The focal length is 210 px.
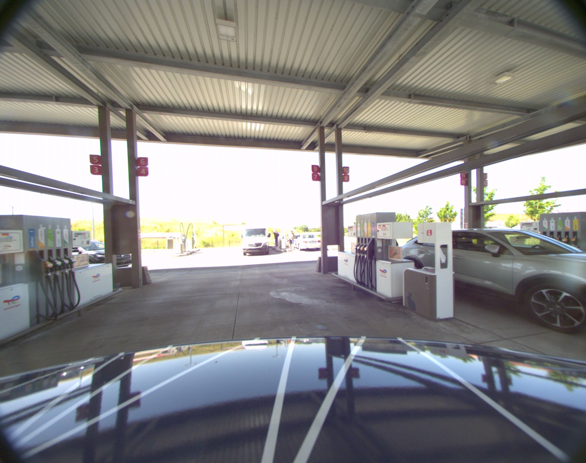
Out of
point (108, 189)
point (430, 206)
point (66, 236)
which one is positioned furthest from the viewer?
point (430, 206)

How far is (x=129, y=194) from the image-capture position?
6.29 meters

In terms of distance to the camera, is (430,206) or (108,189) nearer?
(108,189)

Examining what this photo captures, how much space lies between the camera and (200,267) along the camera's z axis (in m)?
11.2

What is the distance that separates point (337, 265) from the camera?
6.69 meters

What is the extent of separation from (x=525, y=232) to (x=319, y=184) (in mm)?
7652

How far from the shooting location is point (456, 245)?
130 inches

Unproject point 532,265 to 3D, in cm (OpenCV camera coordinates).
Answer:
(384, 50, 331)

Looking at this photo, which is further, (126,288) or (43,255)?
(126,288)

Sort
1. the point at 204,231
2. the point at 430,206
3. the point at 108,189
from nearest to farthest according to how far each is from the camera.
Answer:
the point at 108,189, the point at 430,206, the point at 204,231

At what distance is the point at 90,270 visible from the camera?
17.0 feet

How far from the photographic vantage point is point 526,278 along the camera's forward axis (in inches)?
128

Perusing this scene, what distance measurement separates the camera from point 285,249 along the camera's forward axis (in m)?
17.7

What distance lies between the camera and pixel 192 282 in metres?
7.76

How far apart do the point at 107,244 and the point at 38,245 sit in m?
2.81

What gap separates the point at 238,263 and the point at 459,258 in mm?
10454

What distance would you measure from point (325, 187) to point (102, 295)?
7.21m

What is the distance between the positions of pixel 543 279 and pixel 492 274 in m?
0.66

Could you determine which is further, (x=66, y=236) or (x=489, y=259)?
(x=66, y=236)

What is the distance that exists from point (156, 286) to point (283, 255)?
9.41 m

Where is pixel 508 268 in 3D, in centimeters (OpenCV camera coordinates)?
(372, 60, 357)

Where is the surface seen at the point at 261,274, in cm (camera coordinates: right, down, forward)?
(-142, 175, 880)

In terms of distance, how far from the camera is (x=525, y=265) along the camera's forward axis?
333 cm
